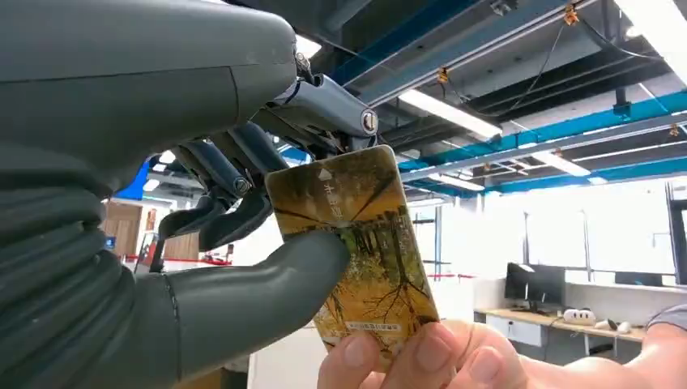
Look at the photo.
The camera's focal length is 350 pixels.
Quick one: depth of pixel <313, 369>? 32.5 centimetres
